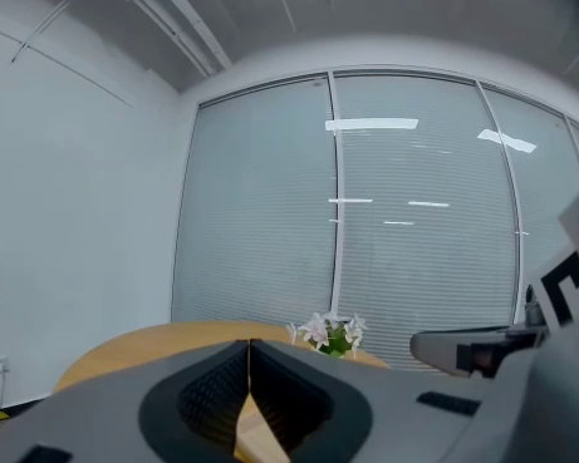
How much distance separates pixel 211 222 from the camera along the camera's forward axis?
110.4cm

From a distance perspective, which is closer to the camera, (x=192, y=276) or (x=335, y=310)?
(x=335, y=310)

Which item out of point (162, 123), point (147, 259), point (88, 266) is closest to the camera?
point (88, 266)

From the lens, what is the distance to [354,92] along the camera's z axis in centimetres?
109.0

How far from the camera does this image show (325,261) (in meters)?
0.968

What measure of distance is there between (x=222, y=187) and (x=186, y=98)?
1.030 metres

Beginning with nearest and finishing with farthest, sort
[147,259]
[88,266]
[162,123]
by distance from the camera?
[88,266]
[147,259]
[162,123]

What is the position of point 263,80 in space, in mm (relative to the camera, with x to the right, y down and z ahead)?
(-139, -1098, 1193)

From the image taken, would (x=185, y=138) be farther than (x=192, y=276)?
Yes

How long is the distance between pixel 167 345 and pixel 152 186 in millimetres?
1101

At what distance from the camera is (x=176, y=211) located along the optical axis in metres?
1.136

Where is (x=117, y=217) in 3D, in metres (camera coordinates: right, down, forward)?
(-0.993, -0.107, 0.827)

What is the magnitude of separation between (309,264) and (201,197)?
80.0cm

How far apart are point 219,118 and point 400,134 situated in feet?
3.895

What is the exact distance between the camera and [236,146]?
117.0 cm

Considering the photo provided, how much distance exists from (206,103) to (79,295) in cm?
161.0

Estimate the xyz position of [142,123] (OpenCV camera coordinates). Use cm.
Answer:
(-98.5, -80.9, 99.9)

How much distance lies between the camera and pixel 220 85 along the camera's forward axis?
50.52 inches

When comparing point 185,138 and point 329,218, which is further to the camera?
point 185,138

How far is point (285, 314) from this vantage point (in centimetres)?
94.5

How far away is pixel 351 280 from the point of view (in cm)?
93.2

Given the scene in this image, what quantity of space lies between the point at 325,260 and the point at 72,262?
131.3 centimetres

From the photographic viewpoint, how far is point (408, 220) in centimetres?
92.8
